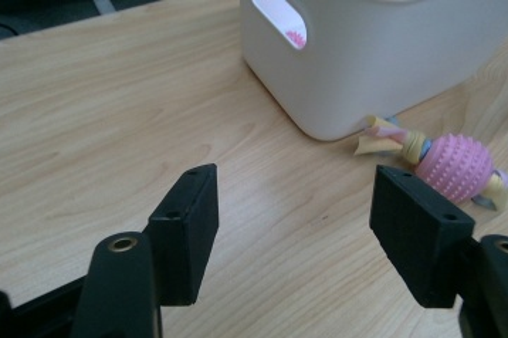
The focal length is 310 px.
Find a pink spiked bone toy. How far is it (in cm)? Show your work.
Pixel: (451, 159)
Edges: (368, 124), (507, 192)
Size in pixels = sqrt((507 - 368)^2 + (192 - 124)^2) = 155 px
Real size: about 12.5 cm
Distance = focal length * real size / size in pixels = 310 * 12.5 / 155 = 25.0 cm
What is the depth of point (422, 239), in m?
0.075
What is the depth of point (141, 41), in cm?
35.6
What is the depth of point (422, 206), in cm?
7.6
